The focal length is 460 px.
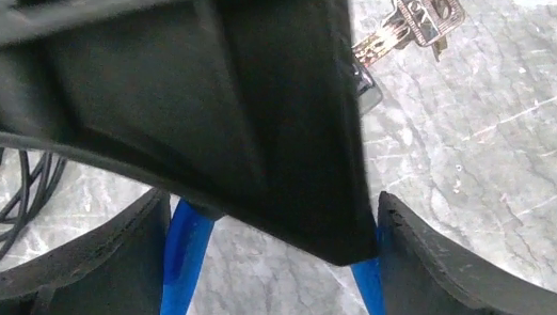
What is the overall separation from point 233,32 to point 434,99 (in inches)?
7.00

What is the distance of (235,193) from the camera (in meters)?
0.105

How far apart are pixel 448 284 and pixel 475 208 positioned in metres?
0.152

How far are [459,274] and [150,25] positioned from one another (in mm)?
71

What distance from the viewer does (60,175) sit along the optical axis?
0.375 meters

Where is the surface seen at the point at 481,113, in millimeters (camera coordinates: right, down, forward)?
(101, -22, 223)

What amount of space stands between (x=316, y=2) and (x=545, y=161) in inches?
6.75

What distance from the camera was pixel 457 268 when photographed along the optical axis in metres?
0.085

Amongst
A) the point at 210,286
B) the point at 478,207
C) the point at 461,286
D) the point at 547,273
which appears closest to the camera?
the point at 461,286

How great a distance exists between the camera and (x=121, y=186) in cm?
33.9

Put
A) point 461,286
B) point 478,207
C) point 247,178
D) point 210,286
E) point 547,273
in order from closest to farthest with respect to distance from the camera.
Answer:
point 461,286 < point 247,178 < point 547,273 < point 478,207 < point 210,286

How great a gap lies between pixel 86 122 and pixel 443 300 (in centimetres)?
7.4

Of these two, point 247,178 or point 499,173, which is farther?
point 499,173

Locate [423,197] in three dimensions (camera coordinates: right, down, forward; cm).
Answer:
(7.3, 2.0, 22.8)

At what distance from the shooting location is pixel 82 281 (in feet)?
0.264

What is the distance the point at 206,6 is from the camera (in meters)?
0.080

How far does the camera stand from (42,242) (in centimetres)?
36.9

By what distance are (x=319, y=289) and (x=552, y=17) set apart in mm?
180

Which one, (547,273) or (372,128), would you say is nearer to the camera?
(547,273)

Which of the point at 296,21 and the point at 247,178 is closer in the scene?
the point at 296,21

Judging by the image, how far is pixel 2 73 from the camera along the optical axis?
3.19 inches

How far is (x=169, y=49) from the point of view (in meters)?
0.085

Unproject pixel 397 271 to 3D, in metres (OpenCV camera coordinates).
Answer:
(0.029, 0.028, 0.112)
